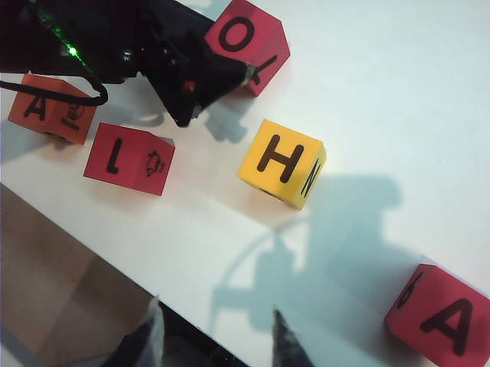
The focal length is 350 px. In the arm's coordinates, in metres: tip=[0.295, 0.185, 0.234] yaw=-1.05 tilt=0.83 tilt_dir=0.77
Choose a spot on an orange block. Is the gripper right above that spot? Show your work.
Orange block: pixel (65, 121)
Going straight down, the gripper lands at: (305, 287)
Gap right in the picture ≈ -0.227 m
Gap up in the picture ≈ 0.151 m
Picture right, in the arm's axes = (cos(yaw), sin(yaw)) = (cos(-1.05), sin(-1.05)) = (0.498, -0.867)
Picture up, in the arm's axes = (-sin(yaw), cos(yaw)) = (0.867, 0.498)
Move = gap right * picture right + gap up * picture up = -0.227 * (0.498, -0.867) + 0.151 * (0.867, 0.498) = (0.018, 0.272) m
Target = tip + move = (0.295, 0.185) + (0.018, 0.272) = (0.313, 0.457) m
Distance to move = sqrt(0.018^2 + 0.272^2) = 0.273 m
Lined up (within 0.02 m)? 0.273 >= 0.02, so no
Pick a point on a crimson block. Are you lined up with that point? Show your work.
Crimson block: pixel (128, 157)
Going straight down, the gripper lands at: (305, 287)
Gap right in the picture ≈ -0.141 m
Gap up in the picture ≈ 0.104 m
Picture right, in the arm's axes = (cos(yaw), sin(yaw)) = (cos(-1.05), sin(-1.05)) = (0.498, -0.867)
Picture up, in the arm's axes = (-sin(yaw), cos(yaw)) = (0.867, 0.498)
Move = gap right * picture right + gap up * picture up = -0.141 * (0.498, -0.867) + 0.104 * (0.867, 0.498) = (0.020, 0.174) m
Target = tip + move = (0.295, 0.185) + (0.020, 0.174) = (0.315, 0.359) m
Distance to move = sqrt(0.020^2 + 0.174^2) = 0.175 m
Lined up (within 0.02 m)? 0.175 >= 0.02, so no
